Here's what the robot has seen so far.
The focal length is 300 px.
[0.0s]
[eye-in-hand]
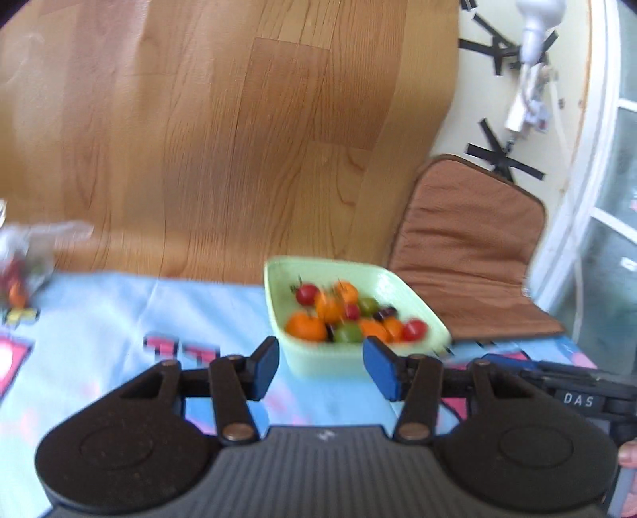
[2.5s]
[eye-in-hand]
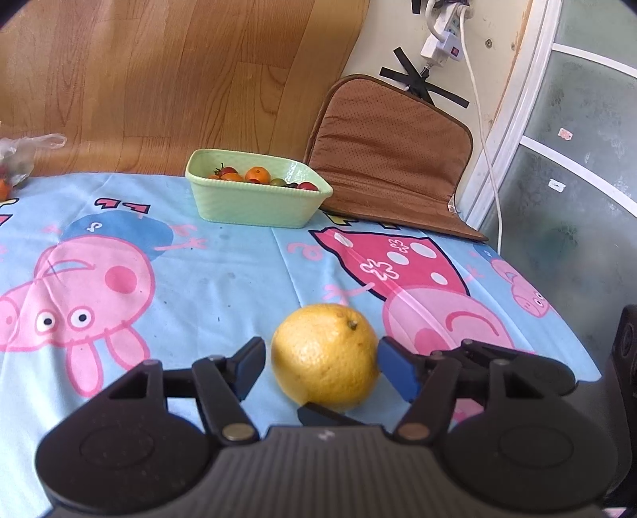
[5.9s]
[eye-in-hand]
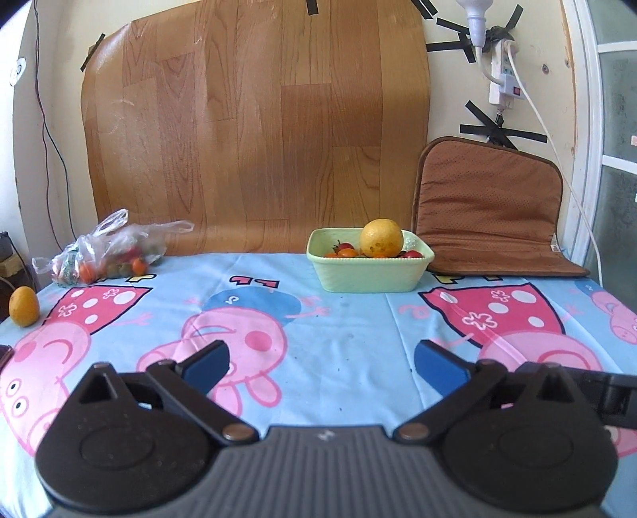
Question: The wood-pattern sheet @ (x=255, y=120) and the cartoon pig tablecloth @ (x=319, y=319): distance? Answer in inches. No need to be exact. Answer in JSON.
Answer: {"answer_in": 15}

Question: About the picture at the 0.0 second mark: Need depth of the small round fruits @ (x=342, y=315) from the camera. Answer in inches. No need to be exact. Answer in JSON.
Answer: {"answer_in": 12}

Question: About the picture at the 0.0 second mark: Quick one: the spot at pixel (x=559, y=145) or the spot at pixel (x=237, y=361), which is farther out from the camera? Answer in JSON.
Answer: {"answer": "spot at pixel (x=559, y=145)"}

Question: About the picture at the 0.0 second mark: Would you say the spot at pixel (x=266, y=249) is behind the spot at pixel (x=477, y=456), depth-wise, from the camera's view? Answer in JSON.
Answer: {"answer": true}

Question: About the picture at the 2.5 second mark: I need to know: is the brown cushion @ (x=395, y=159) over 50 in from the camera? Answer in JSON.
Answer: {"answer": false}

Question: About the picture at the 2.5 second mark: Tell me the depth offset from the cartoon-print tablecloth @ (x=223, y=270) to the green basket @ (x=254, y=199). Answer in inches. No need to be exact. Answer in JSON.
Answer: {"answer_in": 2}

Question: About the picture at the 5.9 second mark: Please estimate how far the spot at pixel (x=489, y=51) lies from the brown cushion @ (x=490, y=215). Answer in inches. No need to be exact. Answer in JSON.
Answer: {"answer_in": 14}

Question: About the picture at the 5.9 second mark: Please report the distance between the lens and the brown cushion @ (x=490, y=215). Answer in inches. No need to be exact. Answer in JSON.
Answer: {"answer_in": 22}

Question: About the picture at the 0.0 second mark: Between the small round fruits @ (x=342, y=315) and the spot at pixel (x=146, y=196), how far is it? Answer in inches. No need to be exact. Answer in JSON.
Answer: {"answer_in": 12}

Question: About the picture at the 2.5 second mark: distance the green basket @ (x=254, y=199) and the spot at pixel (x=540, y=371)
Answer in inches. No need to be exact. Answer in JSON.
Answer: {"answer_in": 12}

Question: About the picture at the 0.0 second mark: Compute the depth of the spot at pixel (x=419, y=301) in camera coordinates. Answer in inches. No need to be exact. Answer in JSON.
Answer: {"answer_in": 13}

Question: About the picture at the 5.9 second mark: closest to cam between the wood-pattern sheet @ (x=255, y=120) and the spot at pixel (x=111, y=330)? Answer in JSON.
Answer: {"answer": "spot at pixel (x=111, y=330)"}

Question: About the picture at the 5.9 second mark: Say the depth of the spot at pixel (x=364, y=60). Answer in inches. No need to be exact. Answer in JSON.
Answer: {"answer_in": 17}

